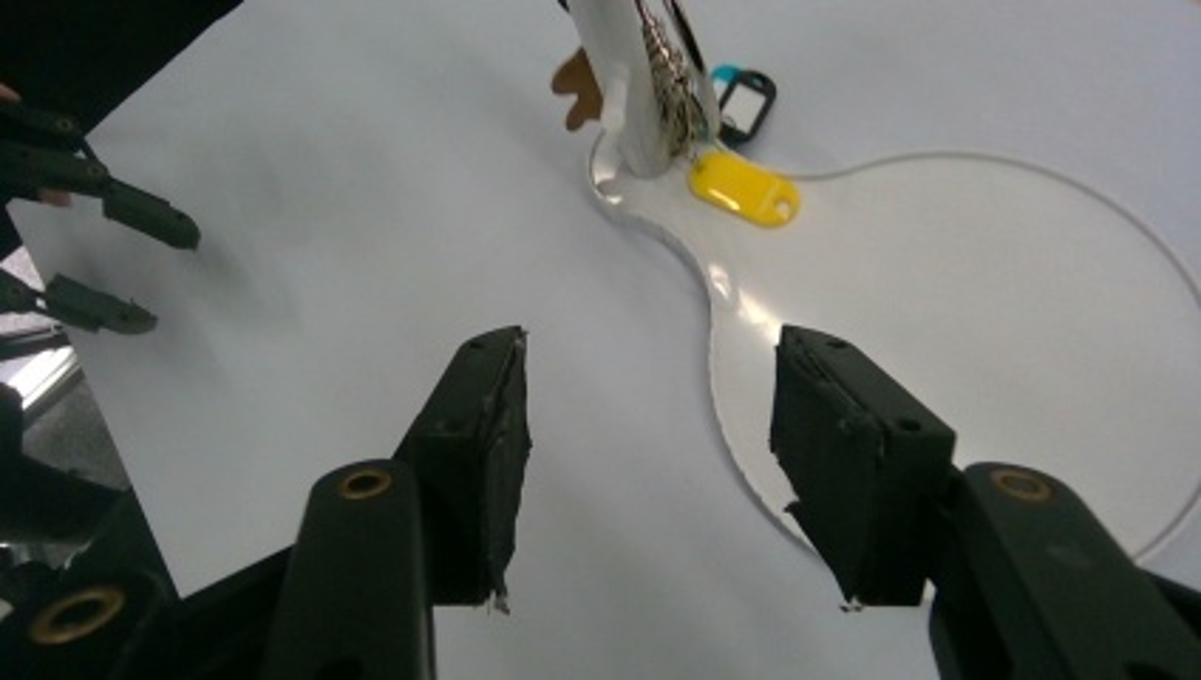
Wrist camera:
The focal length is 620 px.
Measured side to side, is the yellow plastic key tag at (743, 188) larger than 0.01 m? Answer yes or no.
yes

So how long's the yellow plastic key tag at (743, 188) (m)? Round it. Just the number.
0.05

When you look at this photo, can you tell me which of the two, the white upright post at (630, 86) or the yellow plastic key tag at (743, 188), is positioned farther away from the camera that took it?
yellow plastic key tag

